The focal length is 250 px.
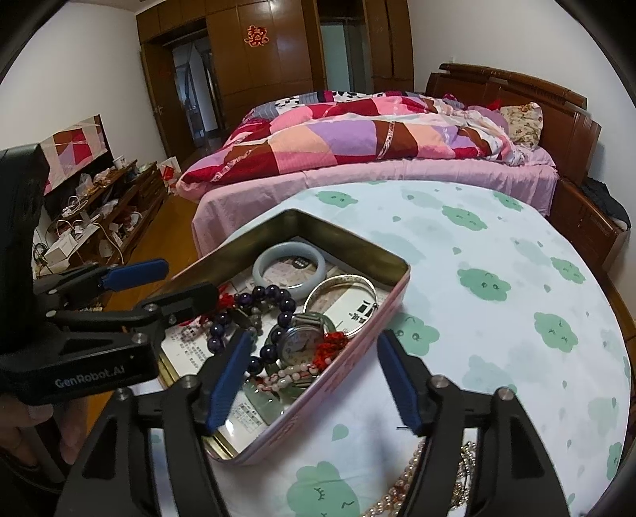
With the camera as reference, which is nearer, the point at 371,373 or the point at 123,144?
the point at 371,373

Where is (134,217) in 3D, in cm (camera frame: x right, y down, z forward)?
(-136.7, -42.0, 149.6)

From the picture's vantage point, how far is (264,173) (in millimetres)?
788

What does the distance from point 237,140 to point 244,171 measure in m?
0.452

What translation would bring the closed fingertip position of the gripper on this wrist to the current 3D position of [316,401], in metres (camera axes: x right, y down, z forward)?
(0.003, 0.047, 0.011)

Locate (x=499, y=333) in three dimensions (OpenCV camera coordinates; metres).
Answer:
(0.174, 0.057, 0.170)

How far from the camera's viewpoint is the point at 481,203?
0.992 feet

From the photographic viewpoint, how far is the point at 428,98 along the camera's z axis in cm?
116.0

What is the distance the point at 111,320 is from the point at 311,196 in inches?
12.33

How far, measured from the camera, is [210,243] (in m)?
0.857

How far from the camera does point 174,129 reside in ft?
8.638

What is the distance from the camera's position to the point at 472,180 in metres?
0.804

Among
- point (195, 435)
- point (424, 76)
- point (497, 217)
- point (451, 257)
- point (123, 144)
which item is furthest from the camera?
point (424, 76)

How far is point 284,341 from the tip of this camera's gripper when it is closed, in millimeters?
33

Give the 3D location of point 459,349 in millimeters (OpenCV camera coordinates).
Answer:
(126, 66, 170)

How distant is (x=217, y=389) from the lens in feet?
0.240

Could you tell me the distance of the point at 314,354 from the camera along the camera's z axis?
0.516 feet

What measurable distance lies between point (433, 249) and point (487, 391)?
0.549ft

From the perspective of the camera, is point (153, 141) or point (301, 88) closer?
point (153, 141)

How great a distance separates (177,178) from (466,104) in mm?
3135

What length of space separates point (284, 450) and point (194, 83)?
199.19 inches

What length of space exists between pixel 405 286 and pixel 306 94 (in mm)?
2110

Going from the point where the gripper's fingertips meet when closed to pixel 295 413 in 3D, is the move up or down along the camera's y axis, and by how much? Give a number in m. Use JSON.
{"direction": "down", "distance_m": 0.043}

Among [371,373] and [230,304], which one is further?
[230,304]

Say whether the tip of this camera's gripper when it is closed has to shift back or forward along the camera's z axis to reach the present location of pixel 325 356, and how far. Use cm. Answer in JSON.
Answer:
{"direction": "forward", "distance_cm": 2.1}

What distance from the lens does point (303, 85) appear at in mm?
2436

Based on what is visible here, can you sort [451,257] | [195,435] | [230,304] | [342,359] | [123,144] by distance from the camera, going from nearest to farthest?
[195,435], [342,359], [230,304], [451,257], [123,144]
